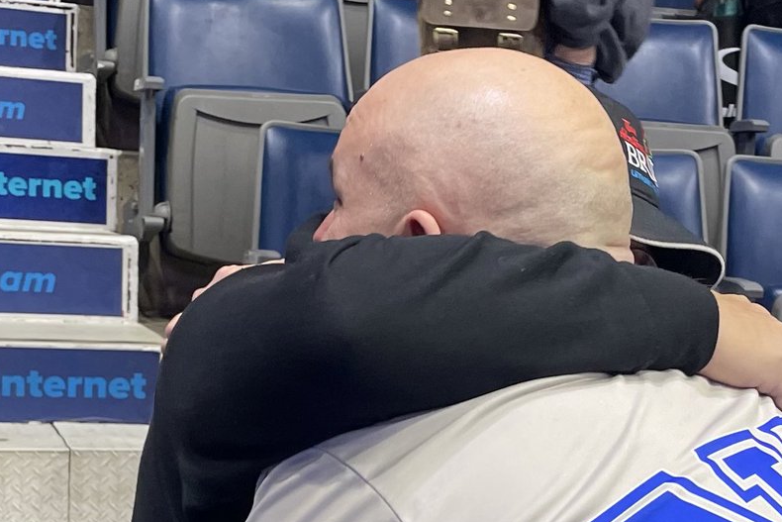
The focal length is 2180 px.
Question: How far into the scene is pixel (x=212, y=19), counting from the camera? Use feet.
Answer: 13.1 feet

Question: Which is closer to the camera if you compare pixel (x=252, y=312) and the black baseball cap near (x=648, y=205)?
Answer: pixel (x=252, y=312)

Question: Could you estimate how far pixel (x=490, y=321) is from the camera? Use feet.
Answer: 4.1 feet

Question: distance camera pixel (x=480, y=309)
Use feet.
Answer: 4.1 feet

